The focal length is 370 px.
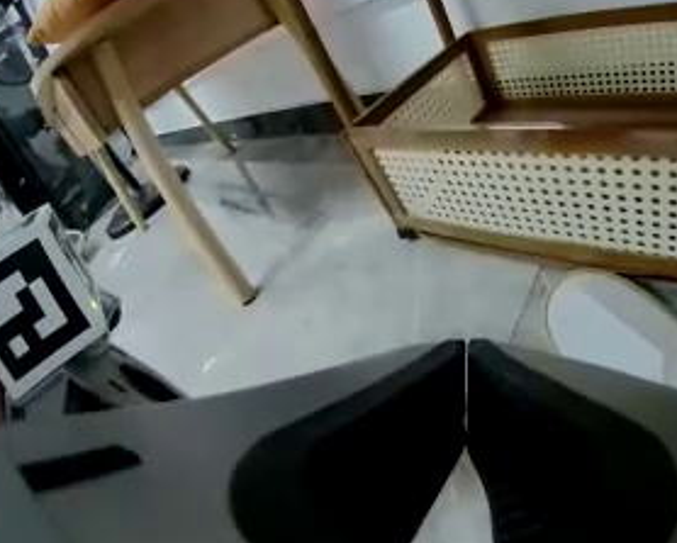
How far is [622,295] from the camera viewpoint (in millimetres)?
275

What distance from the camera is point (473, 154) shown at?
11.33 inches

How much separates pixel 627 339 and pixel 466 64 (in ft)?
1.48

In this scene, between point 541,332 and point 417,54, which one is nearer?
point 541,332

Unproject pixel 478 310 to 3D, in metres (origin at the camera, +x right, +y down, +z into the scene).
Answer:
(0.146, 0.047, 0.387)

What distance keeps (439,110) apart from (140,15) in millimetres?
452

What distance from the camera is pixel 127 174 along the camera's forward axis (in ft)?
4.50

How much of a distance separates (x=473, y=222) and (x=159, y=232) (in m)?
1.05

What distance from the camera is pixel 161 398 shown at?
0.28 meters

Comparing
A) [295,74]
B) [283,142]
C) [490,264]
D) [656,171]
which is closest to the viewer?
[656,171]

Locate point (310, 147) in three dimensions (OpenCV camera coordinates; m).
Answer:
(-0.088, -0.332, 1.006)

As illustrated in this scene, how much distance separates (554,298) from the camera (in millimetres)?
314

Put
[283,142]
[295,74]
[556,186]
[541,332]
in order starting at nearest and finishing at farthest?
1. [556,186]
2. [541,332]
3. [295,74]
4. [283,142]

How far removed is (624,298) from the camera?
0.27 metres

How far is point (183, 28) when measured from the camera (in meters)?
0.50

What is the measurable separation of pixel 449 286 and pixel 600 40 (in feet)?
1.26

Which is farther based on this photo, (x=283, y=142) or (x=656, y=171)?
(x=283, y=142)

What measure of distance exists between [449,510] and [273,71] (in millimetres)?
1021

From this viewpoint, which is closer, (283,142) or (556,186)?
(556,186)

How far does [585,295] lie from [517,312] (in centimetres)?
7.7

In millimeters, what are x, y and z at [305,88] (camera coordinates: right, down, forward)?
(-107, -460, 911)

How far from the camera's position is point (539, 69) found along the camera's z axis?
0.43 m

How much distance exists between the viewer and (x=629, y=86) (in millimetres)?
349
